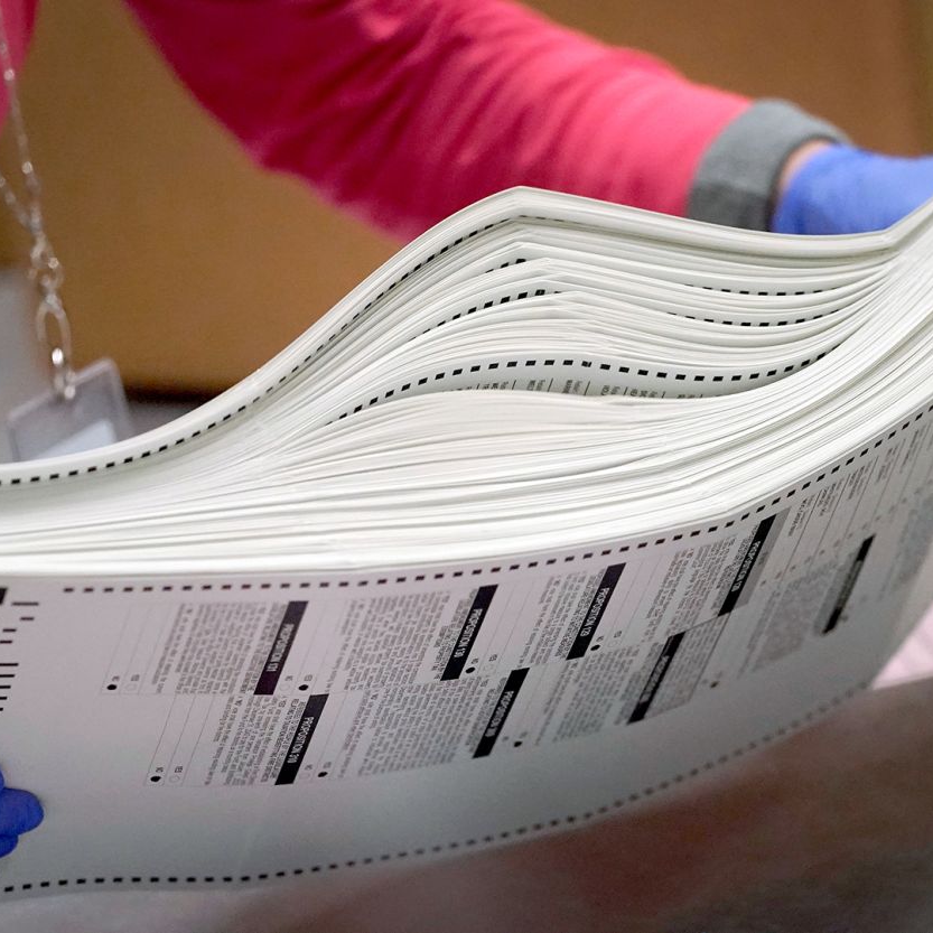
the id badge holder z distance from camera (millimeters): 853
